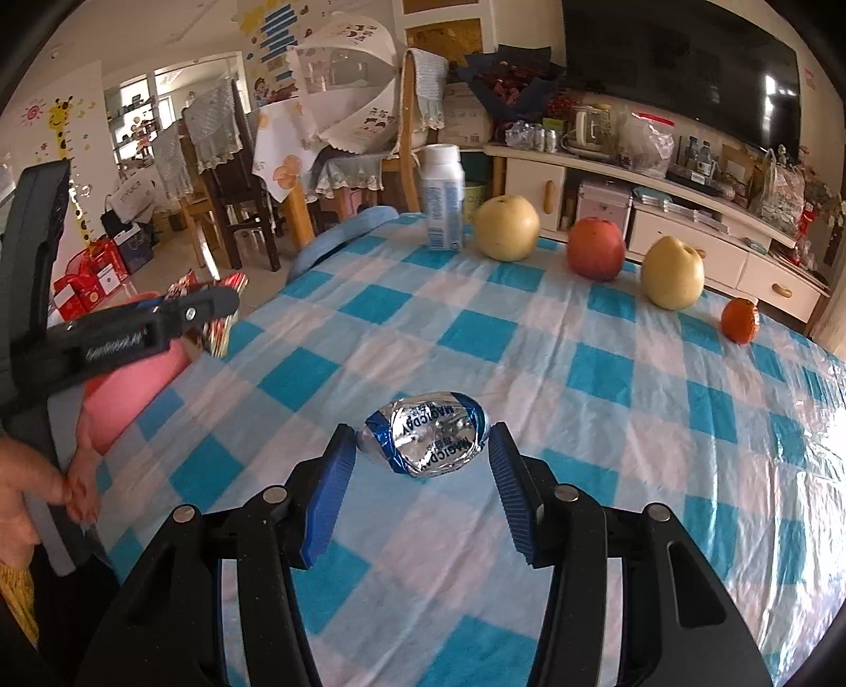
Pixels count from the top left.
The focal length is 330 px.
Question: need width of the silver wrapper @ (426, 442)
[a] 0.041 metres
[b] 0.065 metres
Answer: [a] 0.041 metres

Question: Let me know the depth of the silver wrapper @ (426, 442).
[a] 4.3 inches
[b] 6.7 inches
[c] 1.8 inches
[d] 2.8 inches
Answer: [a] 4.3 inches

